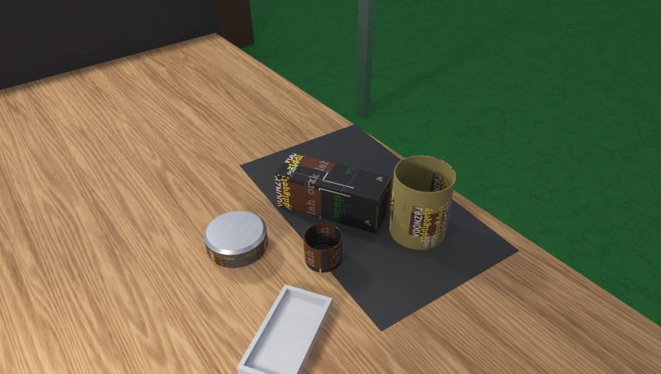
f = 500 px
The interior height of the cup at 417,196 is 4 inches.
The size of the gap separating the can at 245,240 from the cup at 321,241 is 2 inches.
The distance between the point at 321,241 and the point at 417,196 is 6 inches.
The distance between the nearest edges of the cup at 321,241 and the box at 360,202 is 2 inches.
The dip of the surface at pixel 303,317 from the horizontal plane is 0 deg.
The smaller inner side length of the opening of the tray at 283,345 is 2 inches.
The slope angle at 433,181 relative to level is 90 deg.
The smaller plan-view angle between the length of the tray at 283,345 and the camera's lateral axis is 69 deg.
